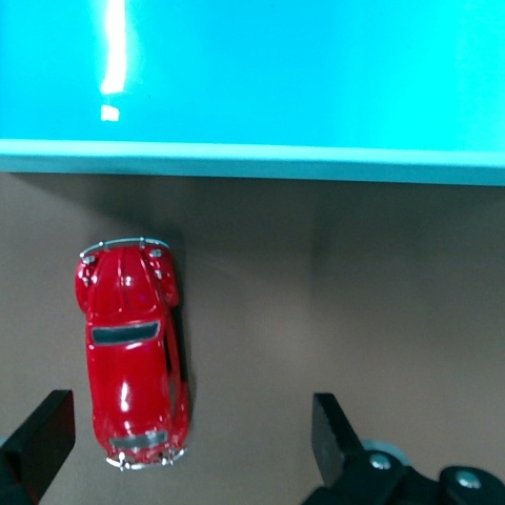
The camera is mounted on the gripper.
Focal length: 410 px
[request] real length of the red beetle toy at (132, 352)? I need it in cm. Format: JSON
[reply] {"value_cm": 11.2}
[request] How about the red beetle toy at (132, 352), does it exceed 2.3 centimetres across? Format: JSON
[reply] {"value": true}
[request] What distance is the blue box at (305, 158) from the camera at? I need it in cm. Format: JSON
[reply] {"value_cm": 11.4}
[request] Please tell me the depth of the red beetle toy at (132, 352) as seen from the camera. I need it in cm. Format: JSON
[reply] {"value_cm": 18.3}
